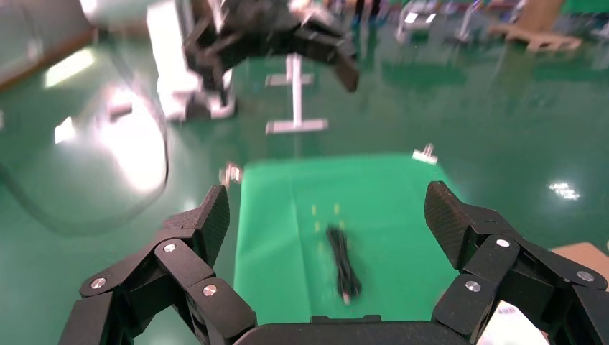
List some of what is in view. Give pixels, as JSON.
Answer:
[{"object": "data cable", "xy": [343, 262]}]

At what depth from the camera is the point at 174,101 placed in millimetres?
1356

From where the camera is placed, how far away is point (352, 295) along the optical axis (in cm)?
56.4
